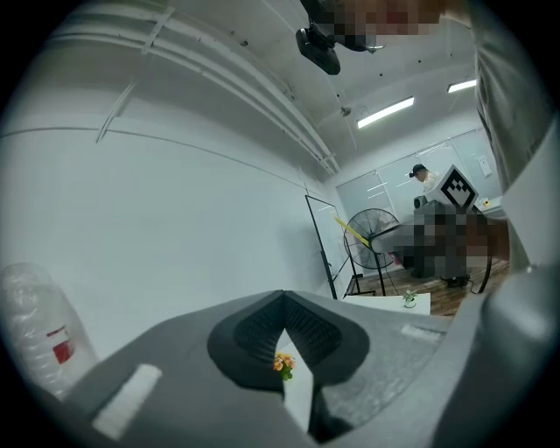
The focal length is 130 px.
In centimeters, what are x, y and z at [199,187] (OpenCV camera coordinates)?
(-53.6, -24.3, 77.1)

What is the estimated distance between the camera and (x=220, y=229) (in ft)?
2.66

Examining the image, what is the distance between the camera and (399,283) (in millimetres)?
2165

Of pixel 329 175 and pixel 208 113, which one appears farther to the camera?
pixel 329 175

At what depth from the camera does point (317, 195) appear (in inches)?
101.89

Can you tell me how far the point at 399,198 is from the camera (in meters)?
2.46

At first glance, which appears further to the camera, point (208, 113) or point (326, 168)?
point (326, 168)

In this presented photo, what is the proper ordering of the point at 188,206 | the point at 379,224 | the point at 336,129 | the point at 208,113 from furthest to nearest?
the point at 336,129 → the point at 379,224 → the point at 208,113 → the point at 188,206

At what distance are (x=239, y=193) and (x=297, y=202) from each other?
3.061 ft

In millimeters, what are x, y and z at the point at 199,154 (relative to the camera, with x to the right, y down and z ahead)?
(-611, -526, 828)

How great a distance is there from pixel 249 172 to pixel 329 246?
1.10 m

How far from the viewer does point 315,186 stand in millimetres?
2729

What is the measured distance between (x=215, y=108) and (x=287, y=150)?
4.551ft

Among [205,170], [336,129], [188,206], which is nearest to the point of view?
[188,206]

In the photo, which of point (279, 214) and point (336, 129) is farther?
point (336, 129)

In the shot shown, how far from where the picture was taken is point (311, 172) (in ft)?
9.45

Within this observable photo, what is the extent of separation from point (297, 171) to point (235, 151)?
1326 mm

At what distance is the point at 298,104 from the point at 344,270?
3.22 metres

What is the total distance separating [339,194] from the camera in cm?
312.7

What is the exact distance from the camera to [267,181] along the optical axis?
1.40 metres

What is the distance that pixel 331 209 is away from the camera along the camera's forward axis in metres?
1.88

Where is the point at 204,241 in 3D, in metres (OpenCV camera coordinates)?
(-0.449, 0.096, 0.701)

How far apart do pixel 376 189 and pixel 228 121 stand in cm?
325.4
